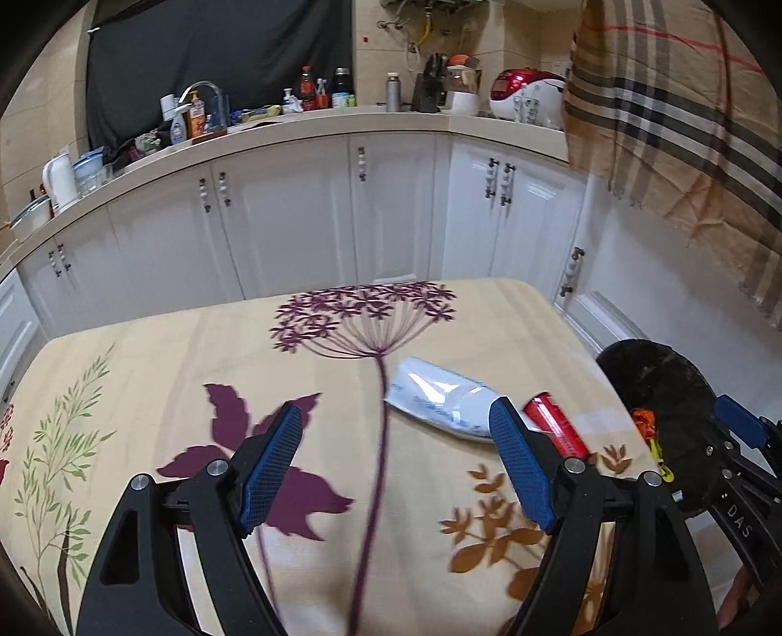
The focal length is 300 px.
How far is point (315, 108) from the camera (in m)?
1.127
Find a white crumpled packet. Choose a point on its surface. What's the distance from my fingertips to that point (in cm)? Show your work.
Where the fingertips would meet: pixel (394, 406), depth ≈ 13.1 cm
White crumpled packet: pixel (440, 399), depth ≈ 17.1 cm
Forward = object depth − fingertip depth = 17.1 − 13.1 = 4.0 cm
Right of the fingertips ≈ 2.7 cm
Down from the fingertips ≈ 0.7 cm
Straight-line distance = √(forward² + right² + down²) = √(4.0² + 2.7² + 0.7²) = 4.9 cm
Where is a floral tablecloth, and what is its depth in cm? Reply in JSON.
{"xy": [196, 372], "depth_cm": 21.2}
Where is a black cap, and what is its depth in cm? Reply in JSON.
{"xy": [342, 72], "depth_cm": 103.5}
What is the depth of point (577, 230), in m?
0.516
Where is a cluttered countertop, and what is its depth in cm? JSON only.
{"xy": [235, 123], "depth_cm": 99.4}
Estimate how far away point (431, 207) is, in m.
1.036
